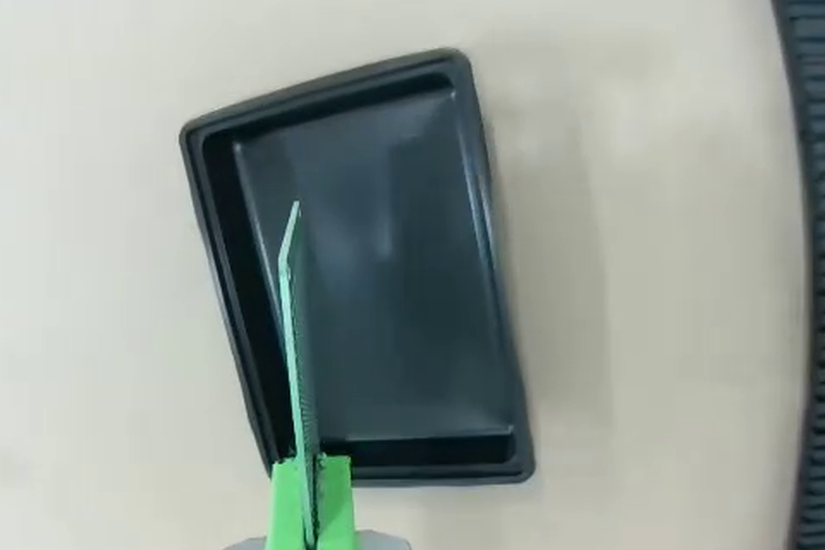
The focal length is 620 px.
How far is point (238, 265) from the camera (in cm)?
29.7
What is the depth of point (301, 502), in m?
0.127
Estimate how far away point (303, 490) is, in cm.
12.5
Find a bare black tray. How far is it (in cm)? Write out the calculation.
Location: (396, 277)
Edge pixels: (321, 80), (401, 482)
Size in pixels = √((401 - 321)² + (482 - 80)²) = 410 px
Real size ≈ 18.6 cm
Distance = focal length · real size / size in pixels = 620 · 18.6 / 410 = 28.1 cm
